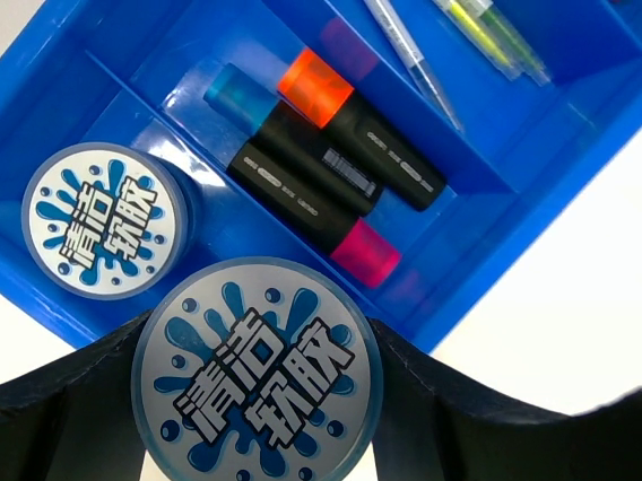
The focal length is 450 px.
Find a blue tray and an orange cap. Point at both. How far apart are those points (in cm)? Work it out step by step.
Blue tray: at (90, 72), depth ≈ 19.6 cm
Orange cap: at (311, 85), depth ≈ 22.8 cm
Difference across the image ≈ 10.1 cm
Depth difference = 22.8 - 19.6 = 3.2 cm
Total distance = √(difference across the image² + depth difference²) = √(10.1² + 3.2²) = 10.6 cm
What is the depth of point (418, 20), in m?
0.24
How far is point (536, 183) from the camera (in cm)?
19.3
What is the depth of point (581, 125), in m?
0.20
